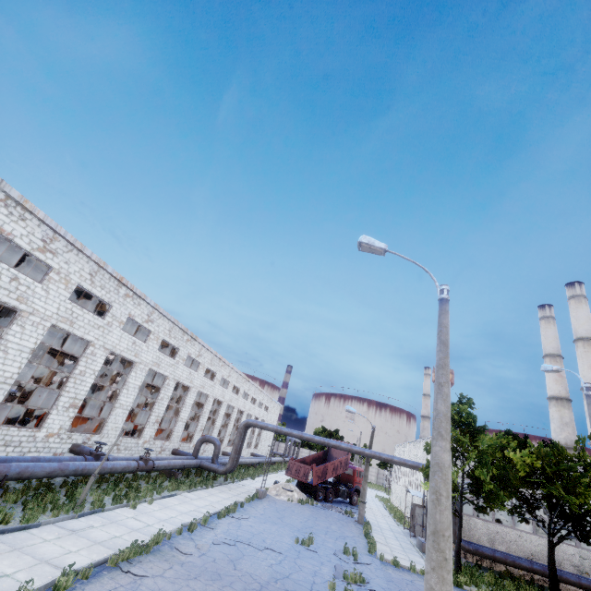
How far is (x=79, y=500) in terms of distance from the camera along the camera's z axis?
11812 mm

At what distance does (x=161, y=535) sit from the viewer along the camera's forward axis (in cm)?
1098

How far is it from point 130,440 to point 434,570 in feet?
79.0

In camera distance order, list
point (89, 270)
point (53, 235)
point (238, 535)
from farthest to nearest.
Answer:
point (89, 270) → point (53, 235) → point (238, 535)

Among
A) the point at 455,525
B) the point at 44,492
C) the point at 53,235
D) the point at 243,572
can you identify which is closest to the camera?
the point at 243,572

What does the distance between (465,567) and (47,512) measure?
21.6 meters

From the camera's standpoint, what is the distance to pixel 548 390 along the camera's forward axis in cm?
4203

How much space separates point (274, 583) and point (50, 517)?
27.6 feet

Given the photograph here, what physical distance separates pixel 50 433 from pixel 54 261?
964cm

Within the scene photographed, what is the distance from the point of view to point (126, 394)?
71.0ft

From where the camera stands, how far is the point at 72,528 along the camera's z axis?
33.6 feet

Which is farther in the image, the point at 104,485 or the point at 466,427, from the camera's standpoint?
the point at 466,427

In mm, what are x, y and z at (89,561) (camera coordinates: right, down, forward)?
(-5969, 7706, 8547)

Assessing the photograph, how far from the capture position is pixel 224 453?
129 feet

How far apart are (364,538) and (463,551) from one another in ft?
26.8

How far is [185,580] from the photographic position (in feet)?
29.6

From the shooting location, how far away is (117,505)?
13242 millimetres

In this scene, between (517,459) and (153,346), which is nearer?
(517,459)

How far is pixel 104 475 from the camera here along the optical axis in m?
16.6

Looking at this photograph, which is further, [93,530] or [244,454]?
[244,454]

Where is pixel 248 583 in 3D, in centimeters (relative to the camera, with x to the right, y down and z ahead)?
(-156, 963, 989)

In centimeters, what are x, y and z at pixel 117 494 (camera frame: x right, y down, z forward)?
(-851, 953, 1415)

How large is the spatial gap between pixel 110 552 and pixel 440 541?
402 inches
